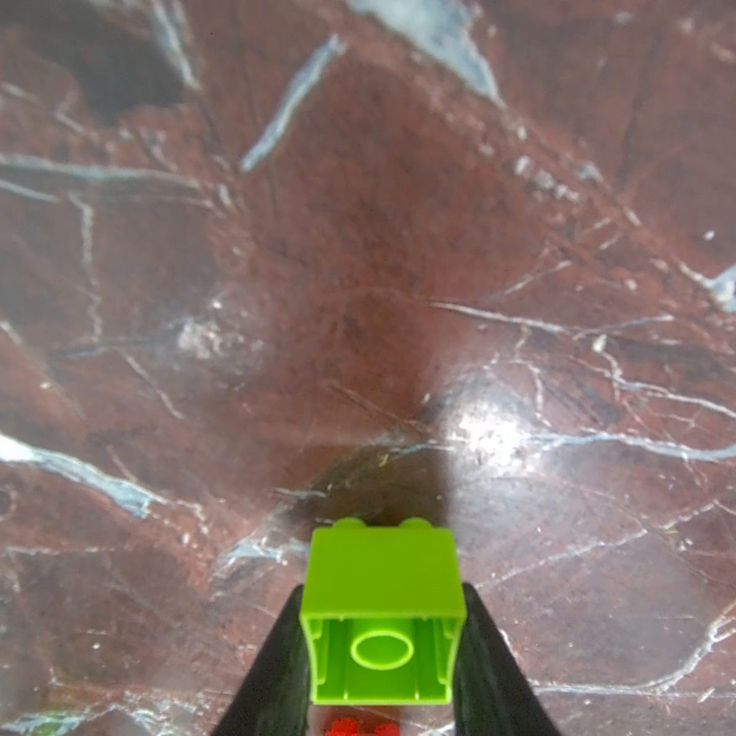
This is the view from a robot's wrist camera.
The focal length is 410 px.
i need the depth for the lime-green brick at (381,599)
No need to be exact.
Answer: Relative to the camera, the lime-green brick at (381,599) sits at a depth of 8 centimeters.
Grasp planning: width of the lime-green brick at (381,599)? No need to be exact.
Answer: The span of the lime-green brick at (381,599) from edge to edge is 3 centimeters.
